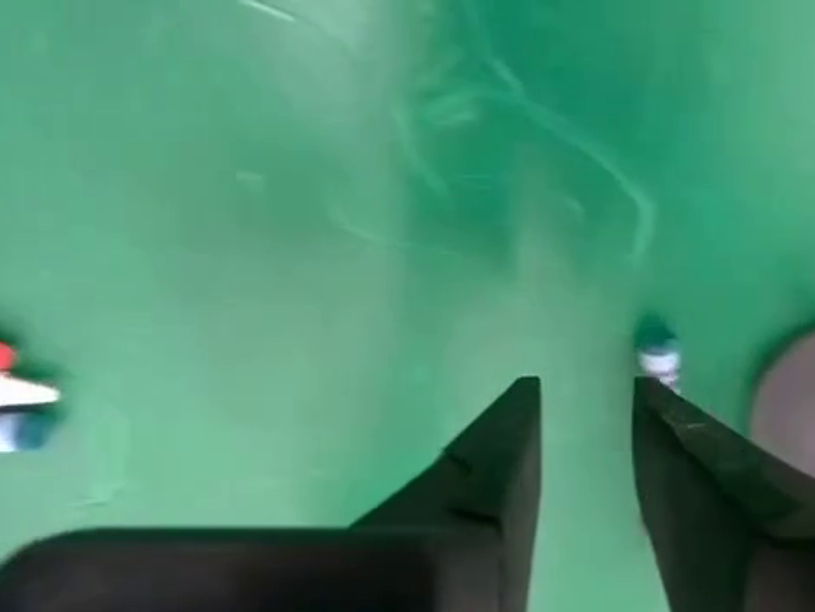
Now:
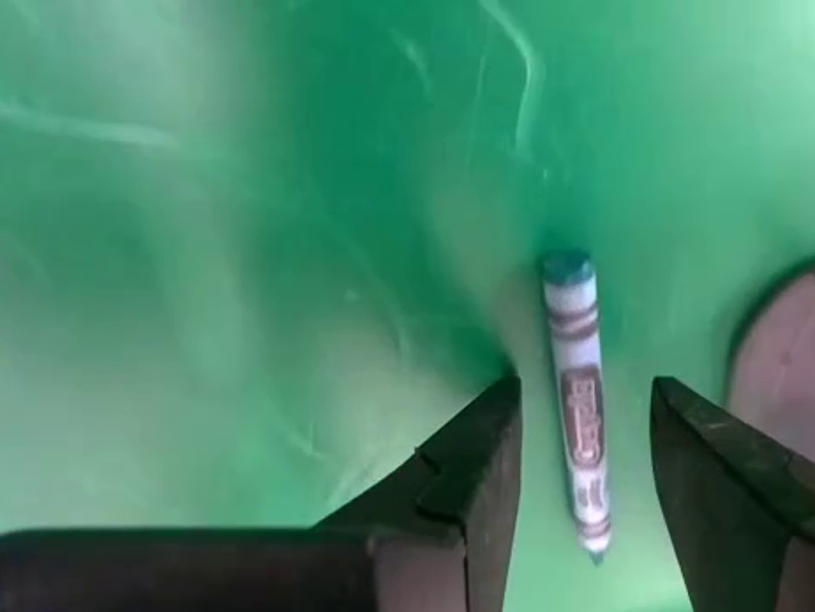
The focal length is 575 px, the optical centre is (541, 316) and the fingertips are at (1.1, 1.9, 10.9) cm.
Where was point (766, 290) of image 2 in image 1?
[784, 337]
